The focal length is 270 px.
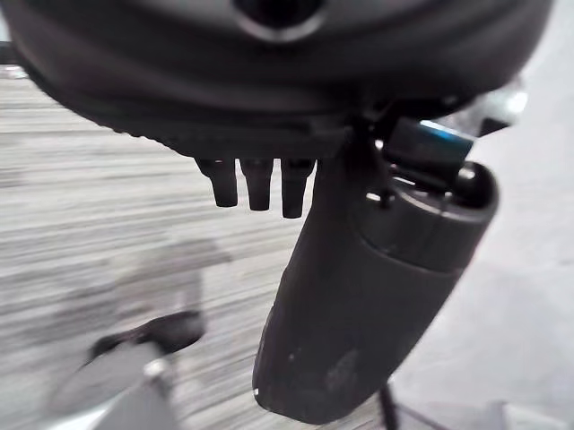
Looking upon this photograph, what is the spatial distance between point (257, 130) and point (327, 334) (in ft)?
0.207

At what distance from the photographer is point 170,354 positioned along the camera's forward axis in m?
0.562

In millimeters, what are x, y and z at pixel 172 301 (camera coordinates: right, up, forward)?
(-248, -167, 583)

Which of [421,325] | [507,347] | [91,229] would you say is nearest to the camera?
[421,325]

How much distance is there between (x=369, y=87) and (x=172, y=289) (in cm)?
62.6

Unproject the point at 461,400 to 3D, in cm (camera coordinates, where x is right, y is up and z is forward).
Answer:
(35.4, -36.0, 54.7)

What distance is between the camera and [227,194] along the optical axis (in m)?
0.149

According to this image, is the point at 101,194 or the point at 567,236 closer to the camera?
the point at 567,236

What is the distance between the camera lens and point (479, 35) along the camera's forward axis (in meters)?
0.037

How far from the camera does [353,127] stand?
56 millimetres

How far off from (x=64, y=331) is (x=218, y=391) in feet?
1.065

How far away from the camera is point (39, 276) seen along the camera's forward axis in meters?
0.499

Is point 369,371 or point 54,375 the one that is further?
point 54,375

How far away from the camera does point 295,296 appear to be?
8.6 cm

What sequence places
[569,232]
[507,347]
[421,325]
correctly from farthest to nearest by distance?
[507,347] → [569,232] → [421,325]

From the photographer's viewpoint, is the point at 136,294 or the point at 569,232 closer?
the point at 569,232

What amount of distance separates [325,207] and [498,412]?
0.647m

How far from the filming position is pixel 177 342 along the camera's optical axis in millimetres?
552

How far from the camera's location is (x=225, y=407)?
589 millimetres

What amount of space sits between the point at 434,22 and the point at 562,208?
0.488m

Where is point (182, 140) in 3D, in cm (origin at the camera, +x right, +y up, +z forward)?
(-2.5, 2.0, 6.3)

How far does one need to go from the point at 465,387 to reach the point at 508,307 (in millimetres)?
205

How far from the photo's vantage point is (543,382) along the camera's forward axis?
409mm
